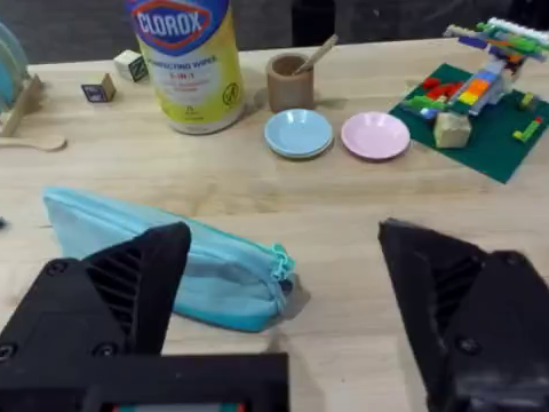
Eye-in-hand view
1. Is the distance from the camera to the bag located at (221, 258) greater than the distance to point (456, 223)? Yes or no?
No.
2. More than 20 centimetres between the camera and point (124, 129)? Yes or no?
Yes.
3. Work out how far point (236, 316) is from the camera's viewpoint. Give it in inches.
I'd say 14 inches.
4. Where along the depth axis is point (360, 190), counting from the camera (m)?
I'd say 0.45 metres.
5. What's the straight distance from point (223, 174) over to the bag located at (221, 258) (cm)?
Looks like 19 centimetres.
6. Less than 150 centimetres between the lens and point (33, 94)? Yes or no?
Yes.
